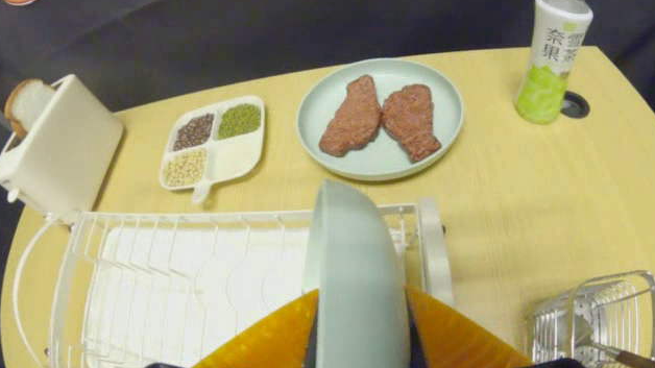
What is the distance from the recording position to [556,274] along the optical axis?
25.3 centimetres

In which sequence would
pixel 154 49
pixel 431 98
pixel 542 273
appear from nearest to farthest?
pixel 542 273 → pixel 431 98 → pixel 154 49

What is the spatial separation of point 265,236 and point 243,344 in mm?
262

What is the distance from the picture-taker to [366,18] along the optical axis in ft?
1.729

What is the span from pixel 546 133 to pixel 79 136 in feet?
2.201

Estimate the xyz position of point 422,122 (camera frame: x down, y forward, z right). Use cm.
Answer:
(-8.7, 39.7, 11.7)

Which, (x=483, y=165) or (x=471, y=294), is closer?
(x=471, y=294)

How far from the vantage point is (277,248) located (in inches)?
13.40

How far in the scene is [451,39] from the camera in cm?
55.7

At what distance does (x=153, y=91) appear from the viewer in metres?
0.651

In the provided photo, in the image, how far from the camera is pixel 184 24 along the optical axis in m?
0.514

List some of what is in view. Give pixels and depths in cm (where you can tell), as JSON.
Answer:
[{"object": "pale green plate", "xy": [358, 320]}, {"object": "cream toaster", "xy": [59, 148]}, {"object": "wooden table", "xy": [550, 195], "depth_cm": 30.4}, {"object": "green drink bottle", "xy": [553, 52], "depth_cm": 26.0}, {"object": "spoon", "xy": [649, 367]}, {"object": "small wire basket", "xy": [603, 320]}]

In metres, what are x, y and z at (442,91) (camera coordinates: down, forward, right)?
(-0.142, 0.415, 0.153)

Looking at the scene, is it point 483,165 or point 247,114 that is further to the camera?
point 247,114

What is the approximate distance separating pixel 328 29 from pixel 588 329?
0.631 meters

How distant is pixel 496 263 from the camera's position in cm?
28.2

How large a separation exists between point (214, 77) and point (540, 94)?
1.936ft

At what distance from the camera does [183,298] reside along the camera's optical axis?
0.326 metres
